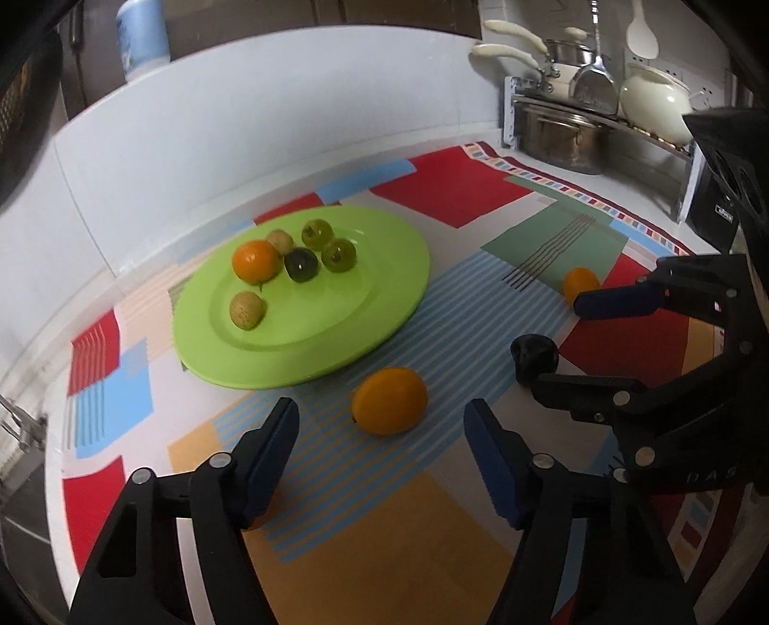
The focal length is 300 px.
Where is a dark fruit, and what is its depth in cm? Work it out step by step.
Position in the image: (301, 265)
Edges: (288, 274), (315, 254)
Apparent span = √((315 - 288)² + (274 - 254)²) = 34 px
Actual span ≈ 2.6 cm
Depth = focal length · actual span / apparent span = 300 · 2.6 / 34 = 22.9 cm
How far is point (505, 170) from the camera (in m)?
0.397
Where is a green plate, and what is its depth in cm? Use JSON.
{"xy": [336, 331], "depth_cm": 18.5}
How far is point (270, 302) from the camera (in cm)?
22.2
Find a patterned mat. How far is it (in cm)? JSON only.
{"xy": [384, 518], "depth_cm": 11.6}
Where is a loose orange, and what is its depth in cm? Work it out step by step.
Position in the image: (389, 400)
Edges: (350, 411), (427, 392)
Apparent span = √((427 - 350)² + (411 - 392)²) = 79 px
Actual span ≈ 3.8 cm
Depth = focal length · actual span / apparent span = 300 · 3.8 / 79 = 14.4 cm
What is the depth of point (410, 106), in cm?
36.2
